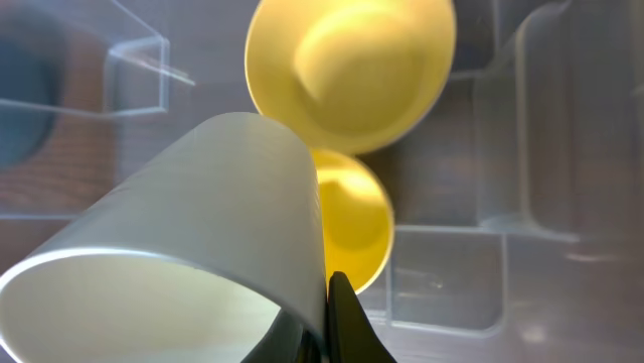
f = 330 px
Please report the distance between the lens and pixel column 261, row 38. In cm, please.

20.1

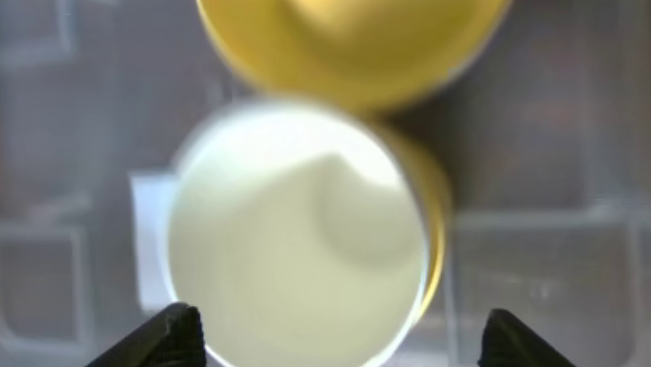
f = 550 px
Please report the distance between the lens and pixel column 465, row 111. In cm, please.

23.4

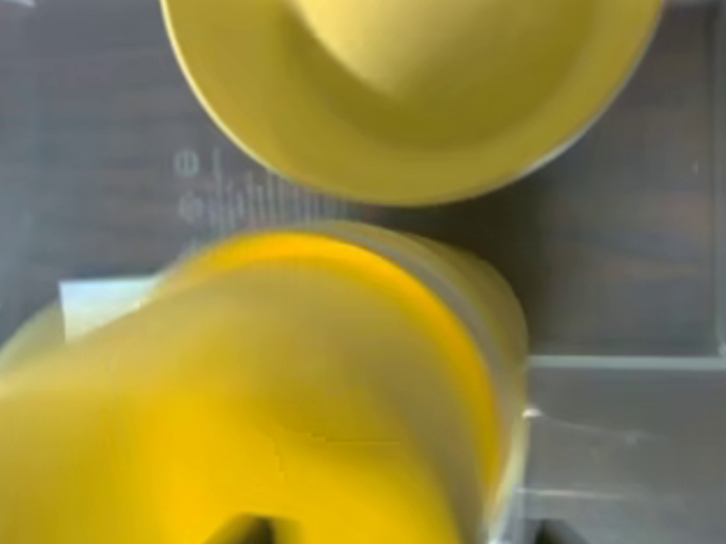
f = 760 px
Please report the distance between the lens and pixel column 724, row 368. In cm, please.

21.5

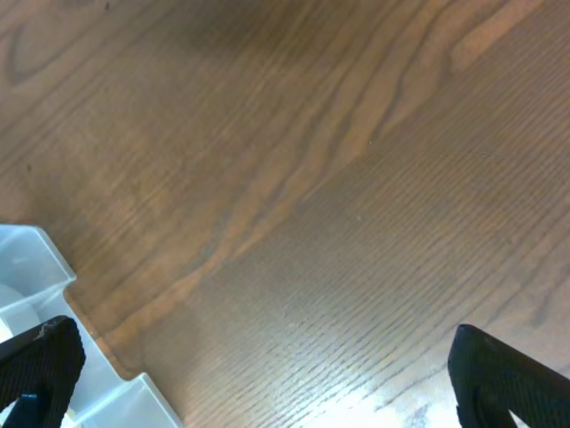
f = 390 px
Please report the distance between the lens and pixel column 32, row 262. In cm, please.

32.7

